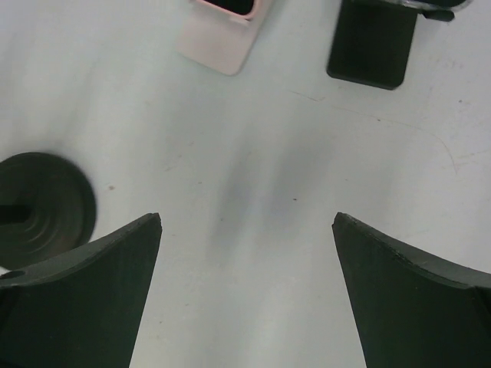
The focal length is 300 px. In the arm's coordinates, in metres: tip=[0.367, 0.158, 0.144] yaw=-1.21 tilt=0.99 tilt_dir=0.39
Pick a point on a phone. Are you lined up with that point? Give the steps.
Phone: pixel (244, 11)
Spot straight below the gripper: (254, 218)
Error right in the image ≈ -0.005 m
Error up in the image ≈ 0.157 m
Image right, in the arm's axes = (cos(yaw), sin(yaw)) = (cos(-1.21), sin(-1.21)) = (0.353, -0.936)
Image up, in the arm's axes = (-sin(yaw), cos(yaw)) = (0.936, 0.353)
Move = error right × image right + error up × image up = -0.005 × (0.353, -0.936) + 0.157 × (0.936, 0.353) = (0.145, 0.060) m
Goal = tip + move = (0.367, 0.158) + (0.145, 0.060) = (0.512, 0.218) m
Distance to move = √(0.145² + 0.060²) = 0.157 m
Lined up (within 0.02 m)? 0.157 ≥ 0.02, so no
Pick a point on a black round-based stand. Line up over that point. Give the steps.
Black round-based stand: pixel (47, 195)
Spot straight below the gripper: (254, 218)
Error right in the image ≈ -0.184 m
Error up in the image ≈ 0.021 m
Image right, in the arm's axes = (cos(yaw), sin(yaw)) = (cos(-1.21), sin(-1.21)) = (0.353, -0.936)
Image up, in the arm's axes = (-sin(yaw), cos(yaw)) = (0.936, 0.353)
Move = error right × image right + error up × image up = -0.184 × (0.353, -0.936) + 0.021 × (0.936, 0.353) = (-0.045, 0.180) m
Goal = tip + move = (0.367, 0.158) + (-0.045, 0.180) = (0.322, 0.338) m
Distance to move = √((-0.045)² + 0.180²) = 0.186 m
Lined up already (within 0.02 m)? 0.186 ≥ 0.02, so no
